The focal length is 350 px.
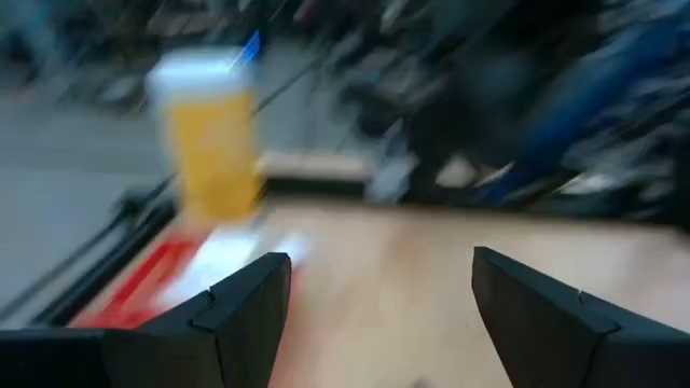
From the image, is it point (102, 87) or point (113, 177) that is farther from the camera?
point (102, 87)

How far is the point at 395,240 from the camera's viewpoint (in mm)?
455

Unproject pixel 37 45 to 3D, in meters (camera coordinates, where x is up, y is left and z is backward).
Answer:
(1.599, 3.276, -3.644)

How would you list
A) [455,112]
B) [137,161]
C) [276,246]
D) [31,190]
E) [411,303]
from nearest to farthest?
[455,112] < [276,246] < [411,303] < [31,190] < [137,161]

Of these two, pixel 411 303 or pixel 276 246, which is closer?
pixel 276 246

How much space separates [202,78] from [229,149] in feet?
0.28

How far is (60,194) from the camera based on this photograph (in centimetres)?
219.4

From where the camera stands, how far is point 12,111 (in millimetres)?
3525

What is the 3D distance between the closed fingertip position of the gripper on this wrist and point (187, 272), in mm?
249

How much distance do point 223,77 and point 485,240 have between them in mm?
380

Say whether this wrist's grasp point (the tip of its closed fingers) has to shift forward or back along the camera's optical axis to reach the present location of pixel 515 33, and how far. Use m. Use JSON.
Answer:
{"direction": "forward", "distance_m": 0.081}

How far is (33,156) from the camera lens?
2.65m

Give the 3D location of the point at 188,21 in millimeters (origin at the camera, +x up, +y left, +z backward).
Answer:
(1975, 1789, -3870)

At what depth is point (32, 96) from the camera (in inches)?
148.84

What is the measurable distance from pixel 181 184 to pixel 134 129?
335.1cm

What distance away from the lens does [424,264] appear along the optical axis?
41.6 cm

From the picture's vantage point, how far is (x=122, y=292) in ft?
0.98

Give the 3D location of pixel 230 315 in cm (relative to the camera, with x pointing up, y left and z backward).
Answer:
(-2.2, 2.2, -6.4)

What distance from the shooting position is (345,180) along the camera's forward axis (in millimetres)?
568

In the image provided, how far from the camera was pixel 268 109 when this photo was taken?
3.38m

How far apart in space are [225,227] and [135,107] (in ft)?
12.98

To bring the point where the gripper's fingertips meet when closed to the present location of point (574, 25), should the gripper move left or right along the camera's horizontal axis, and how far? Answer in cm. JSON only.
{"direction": "right", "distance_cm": 11.3}

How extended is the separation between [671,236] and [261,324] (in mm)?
610

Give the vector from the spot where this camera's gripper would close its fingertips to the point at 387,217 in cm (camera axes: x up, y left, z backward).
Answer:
(-0.9, -4.7, -39.4)

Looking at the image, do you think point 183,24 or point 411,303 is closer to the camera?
point 411,303

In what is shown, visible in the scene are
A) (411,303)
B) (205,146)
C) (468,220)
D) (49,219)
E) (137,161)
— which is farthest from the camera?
(137,161)

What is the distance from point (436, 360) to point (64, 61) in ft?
16.23
